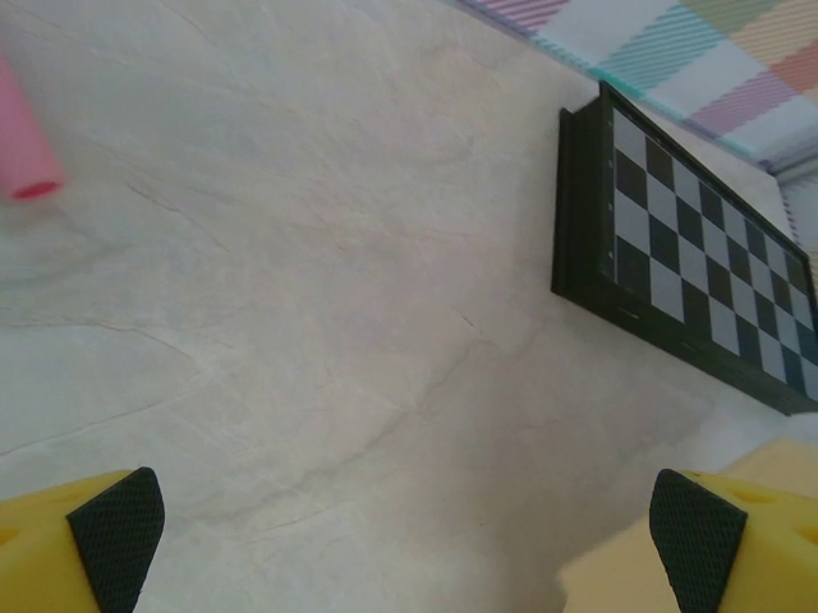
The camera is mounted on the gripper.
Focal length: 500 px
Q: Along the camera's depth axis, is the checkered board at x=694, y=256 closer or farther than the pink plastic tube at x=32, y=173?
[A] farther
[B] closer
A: A
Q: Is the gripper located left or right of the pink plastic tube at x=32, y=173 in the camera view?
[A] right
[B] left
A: A
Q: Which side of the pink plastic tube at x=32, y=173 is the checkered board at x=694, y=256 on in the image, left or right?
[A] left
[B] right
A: B
